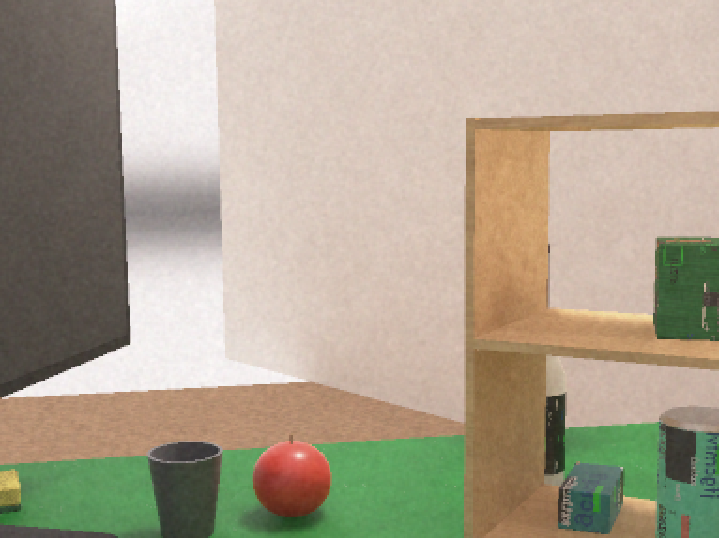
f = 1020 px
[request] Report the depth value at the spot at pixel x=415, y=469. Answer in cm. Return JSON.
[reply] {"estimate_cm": 109.0}
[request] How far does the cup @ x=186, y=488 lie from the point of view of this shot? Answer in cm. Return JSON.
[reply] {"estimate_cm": 87.6}
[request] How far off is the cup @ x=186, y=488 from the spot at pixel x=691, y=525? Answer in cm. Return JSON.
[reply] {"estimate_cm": 41.5}
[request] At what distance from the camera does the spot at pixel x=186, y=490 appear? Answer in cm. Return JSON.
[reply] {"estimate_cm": 87.7}
